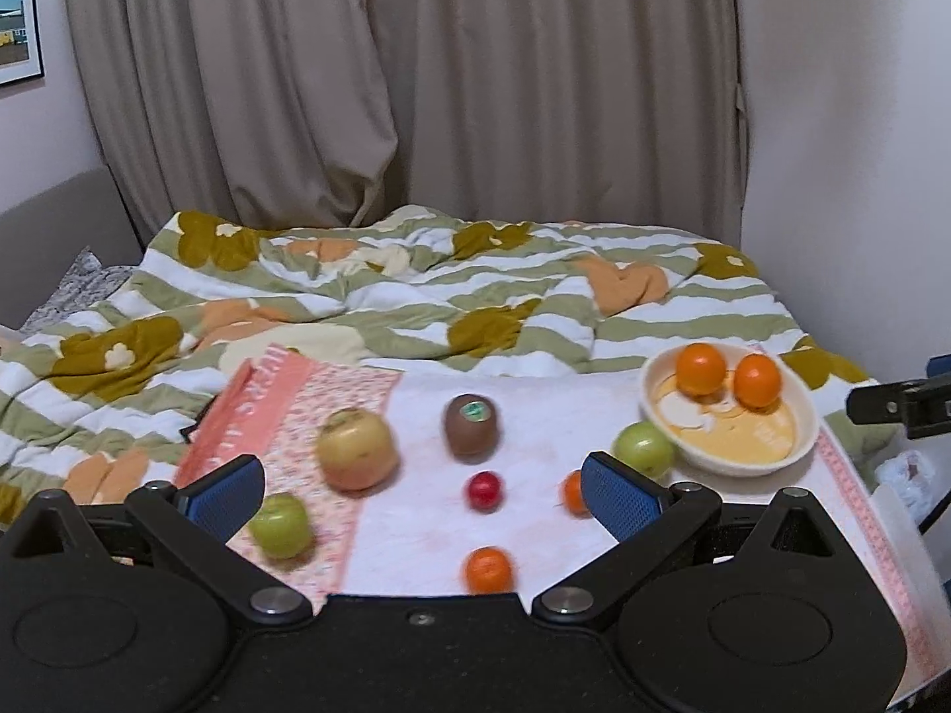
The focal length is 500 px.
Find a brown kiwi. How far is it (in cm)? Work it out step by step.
Pixel: (472, 424)
Opposite edges: (443, 433), (498, 424)
Size in the image = sqrt((498 - 443)^2 + (433 - 424)^2) = 56 px
Physical size ≈ 5.0 cm
Distance = focal length * physical size / size in the image = 500 * 5.0 / 56 = 44.6 cm
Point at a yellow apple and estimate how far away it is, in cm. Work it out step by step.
Pixel: (356, 448)
Opposite edges: (342, 409), (369, 491)
Size in the image = sqrt((369 - 342)^2 + (491 - 409)^2) = 86 px
Physical size ≈ 7.4 cm
Distance = focal length * physical size / size in the image = 500 * 7.4 / 86 = 43.0 cm
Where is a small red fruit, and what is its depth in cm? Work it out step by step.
Pixel: (483, 491)
Opposite edges: (465, 500), (503, 485)
Size in the image = sqrt((503 - 465)^2 + (500 - 485)^2) = 41 px
Physical size ≈ 3.3 cm
Distance = focal length * physical size / size in the image = 500 * 3.3 / 41 = 40.2 cm
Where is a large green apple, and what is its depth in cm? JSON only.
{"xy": [644, 448], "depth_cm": 36.9}
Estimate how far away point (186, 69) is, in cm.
127.7
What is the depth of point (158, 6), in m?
1.136
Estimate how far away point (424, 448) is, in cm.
46.0
